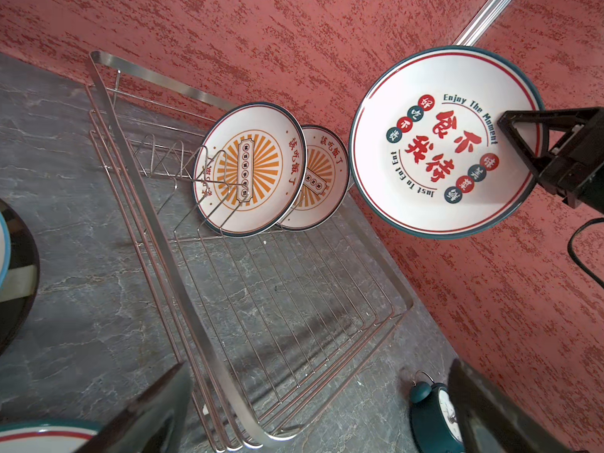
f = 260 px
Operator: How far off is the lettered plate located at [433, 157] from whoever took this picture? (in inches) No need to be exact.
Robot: 11 inches.
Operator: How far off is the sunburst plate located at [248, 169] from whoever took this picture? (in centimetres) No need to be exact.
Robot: 37 centimetres.
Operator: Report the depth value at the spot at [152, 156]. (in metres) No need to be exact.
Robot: 0.41 metres.
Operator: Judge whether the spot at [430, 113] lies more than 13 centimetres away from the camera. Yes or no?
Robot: Yes.
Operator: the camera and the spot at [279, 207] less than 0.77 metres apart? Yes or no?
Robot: Yes.
